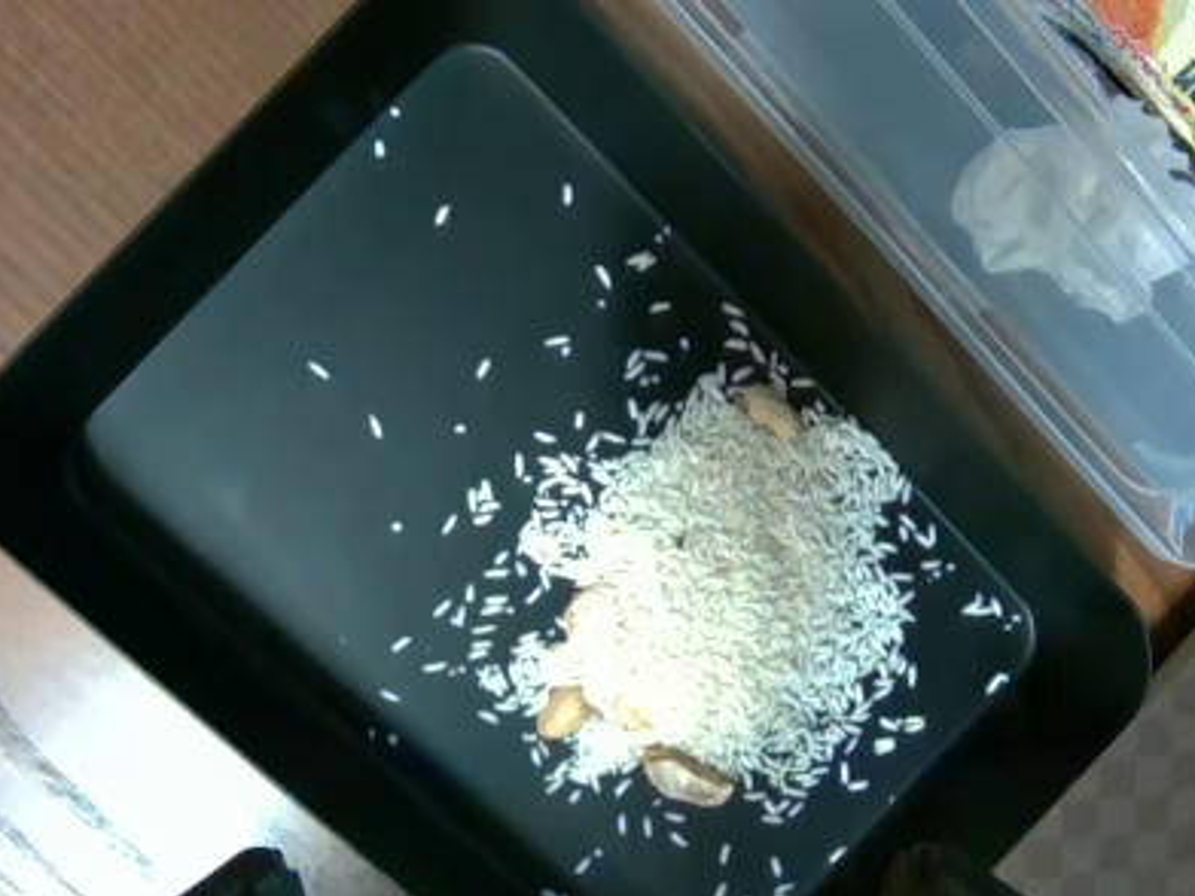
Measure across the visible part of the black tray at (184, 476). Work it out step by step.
Actual span ≈ 20.2 cm
Edges: (312, 809), (824, 278)
Apparent span = √((824 - 312)² + (809 - 278)²) = 738 px
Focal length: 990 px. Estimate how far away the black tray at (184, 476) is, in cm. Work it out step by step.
Depth = focal length · actual span / apparent span = 990 · 20.2 / 738 = 27.1 cm
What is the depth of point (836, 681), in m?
0.300
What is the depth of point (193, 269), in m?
0.256
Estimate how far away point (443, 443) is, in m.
0.278
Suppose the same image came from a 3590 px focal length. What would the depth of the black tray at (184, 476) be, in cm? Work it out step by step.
Depth = focal length · actual span / apparent span = 3590 · 20.2 / 738 = 98.3 cm
